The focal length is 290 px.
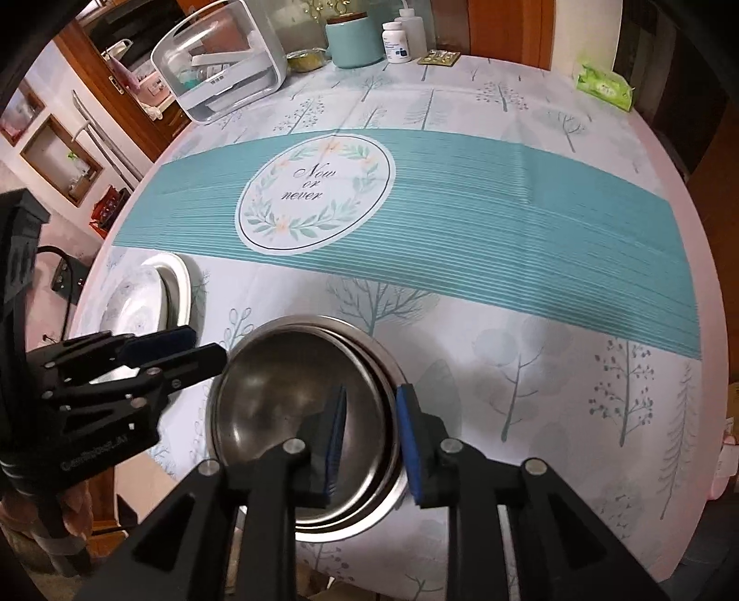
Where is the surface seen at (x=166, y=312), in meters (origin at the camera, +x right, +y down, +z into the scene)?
(-0.223, -0.006, 0.251)

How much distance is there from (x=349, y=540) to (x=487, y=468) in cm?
17.5

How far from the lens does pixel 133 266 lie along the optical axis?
347 millimetres

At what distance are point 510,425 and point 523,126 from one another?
14.67 inches

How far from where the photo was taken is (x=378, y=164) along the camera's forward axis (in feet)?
0.963

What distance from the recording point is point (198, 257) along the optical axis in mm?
304

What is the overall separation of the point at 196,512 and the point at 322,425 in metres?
0.051

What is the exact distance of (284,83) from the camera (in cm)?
47.3

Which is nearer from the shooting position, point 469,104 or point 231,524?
point 231,524

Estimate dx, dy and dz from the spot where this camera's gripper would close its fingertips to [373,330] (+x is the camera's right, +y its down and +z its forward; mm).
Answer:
(1, -27, 97)

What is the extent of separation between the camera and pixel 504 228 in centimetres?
23.4

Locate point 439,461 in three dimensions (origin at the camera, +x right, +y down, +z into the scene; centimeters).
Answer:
(2.0, 4.2, 7.4)

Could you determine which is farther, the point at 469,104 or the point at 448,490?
the point at 469,104

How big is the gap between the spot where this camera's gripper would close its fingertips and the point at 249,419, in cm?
7.5

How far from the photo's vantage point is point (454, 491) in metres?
0.062

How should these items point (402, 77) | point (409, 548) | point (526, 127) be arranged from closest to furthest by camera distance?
point (409, 548) → point (526, 127) → point (402, 77)

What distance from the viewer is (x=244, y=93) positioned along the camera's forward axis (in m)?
0.435

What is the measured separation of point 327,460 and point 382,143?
1.155ft

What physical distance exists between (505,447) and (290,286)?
22.9cm

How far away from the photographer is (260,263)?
10.87 inches

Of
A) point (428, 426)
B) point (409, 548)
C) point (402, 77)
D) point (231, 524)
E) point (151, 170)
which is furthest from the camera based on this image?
point (151, 170)

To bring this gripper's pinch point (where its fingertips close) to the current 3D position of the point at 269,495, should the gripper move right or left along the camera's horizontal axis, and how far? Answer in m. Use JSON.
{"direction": "left", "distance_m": 0.026}

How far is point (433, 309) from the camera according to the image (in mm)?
222

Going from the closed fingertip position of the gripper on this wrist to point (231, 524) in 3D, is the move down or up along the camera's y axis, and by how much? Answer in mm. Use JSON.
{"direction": "down", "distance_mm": 19}

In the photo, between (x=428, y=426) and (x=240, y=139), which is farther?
(x=240, y=139)

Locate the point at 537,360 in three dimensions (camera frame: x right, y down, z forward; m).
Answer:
(0.130, 0.033, 0.191)

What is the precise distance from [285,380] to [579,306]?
0.776 feet
